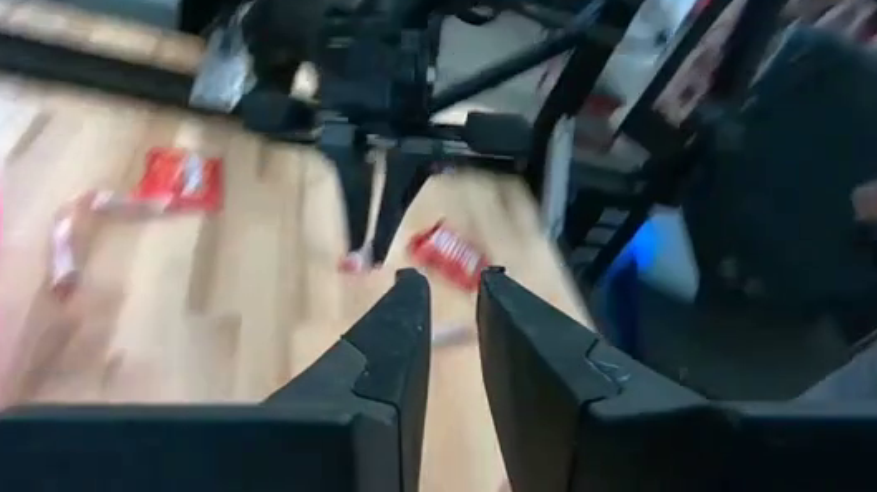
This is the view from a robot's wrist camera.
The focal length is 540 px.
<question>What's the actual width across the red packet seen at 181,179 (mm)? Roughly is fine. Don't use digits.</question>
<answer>Seventy-two millimetres</answer>
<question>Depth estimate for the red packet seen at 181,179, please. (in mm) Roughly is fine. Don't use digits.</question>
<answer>Five hundred twenty-nine millimetres</answer>
